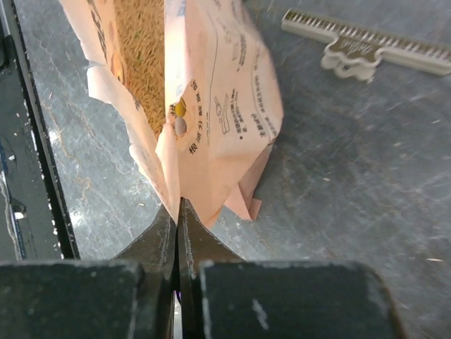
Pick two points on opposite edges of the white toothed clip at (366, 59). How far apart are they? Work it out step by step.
True size ≈ 4.5 cm
Endpoints: (362, 79), (374, 30)
Size in the image = √((374 − 362)² + (79 − 30)²) = 50 px
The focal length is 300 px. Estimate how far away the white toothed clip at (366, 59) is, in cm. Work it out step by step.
Depth = focal length × true size ÷ size in the image = 300 × 4.5 ÷ 50 = 27.0 cm
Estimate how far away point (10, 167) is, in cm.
41.6
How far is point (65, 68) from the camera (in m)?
0.409
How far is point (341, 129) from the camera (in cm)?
27.3
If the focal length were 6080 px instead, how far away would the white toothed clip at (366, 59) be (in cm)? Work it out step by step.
Depth = focal length × true size ÷ size in the image = 6080 × 4.5 ÷ 50 = 547.2 cm
